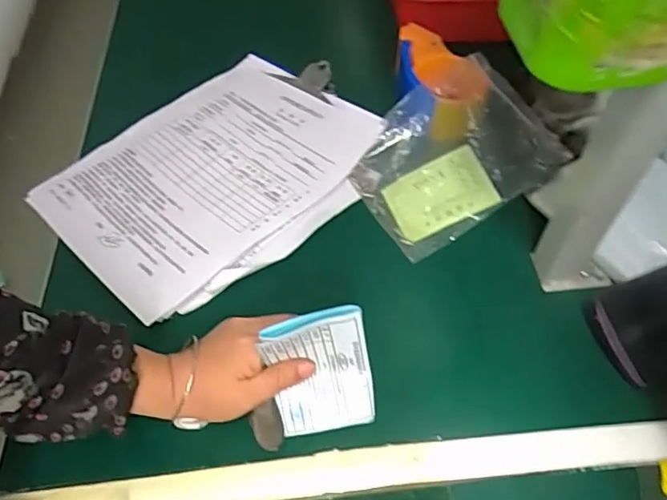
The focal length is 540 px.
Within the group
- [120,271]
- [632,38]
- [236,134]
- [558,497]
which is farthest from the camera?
[236,134]

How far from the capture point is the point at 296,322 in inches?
13.96

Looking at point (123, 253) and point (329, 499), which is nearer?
point (329, 499)

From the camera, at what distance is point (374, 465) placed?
38.0cm

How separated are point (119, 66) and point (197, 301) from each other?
66.0 centimetres

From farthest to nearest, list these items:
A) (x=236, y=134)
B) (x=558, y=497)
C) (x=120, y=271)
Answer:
(x=236, y=134) → (x=120, y=271) → (x=558, y=497)

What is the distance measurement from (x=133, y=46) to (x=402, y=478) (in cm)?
84.0

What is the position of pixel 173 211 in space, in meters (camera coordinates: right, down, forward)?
(-0.155, -0.038, 0.522)

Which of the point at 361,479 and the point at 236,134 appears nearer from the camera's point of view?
the point at 361,479

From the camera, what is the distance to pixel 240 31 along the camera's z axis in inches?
34.94

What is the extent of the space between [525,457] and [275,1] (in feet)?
2.538

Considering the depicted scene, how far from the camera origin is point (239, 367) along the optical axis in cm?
36.9

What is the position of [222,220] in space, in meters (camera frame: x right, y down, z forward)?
(-0.105, -0.028, 0.509)

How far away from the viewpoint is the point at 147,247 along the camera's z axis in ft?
1.612

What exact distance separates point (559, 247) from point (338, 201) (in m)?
0.208

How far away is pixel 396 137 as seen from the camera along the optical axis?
551 mm

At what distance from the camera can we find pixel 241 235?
0.491 metres

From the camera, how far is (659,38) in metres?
0.232

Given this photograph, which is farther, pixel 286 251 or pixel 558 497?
pixel 286 251

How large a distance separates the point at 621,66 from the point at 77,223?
460mm

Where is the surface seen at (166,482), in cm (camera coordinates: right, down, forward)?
(-11.7, 16.3, 37.8)

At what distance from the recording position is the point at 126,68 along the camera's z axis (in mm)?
946

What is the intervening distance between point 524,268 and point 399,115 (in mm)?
202
